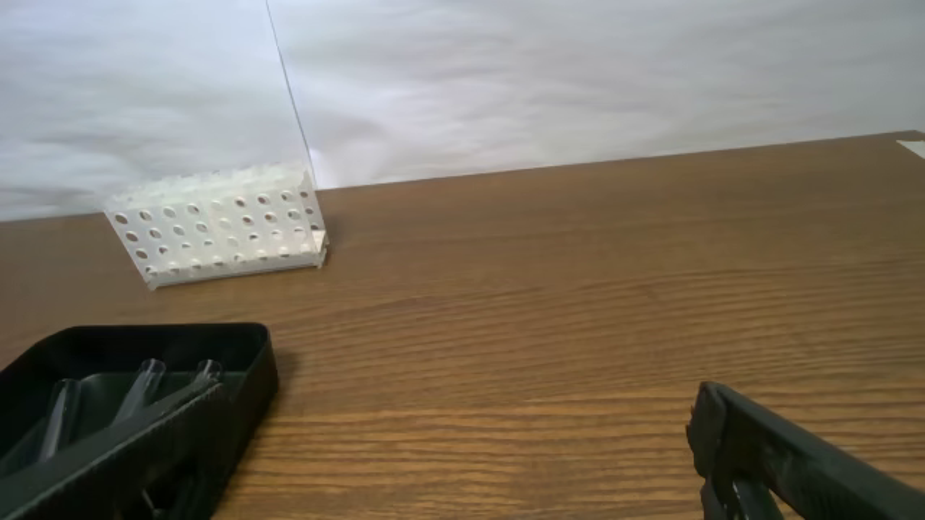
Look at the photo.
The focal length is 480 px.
Is 30cm more than the distance from the fingertips to the test tube seen at column 65, row 392?
No
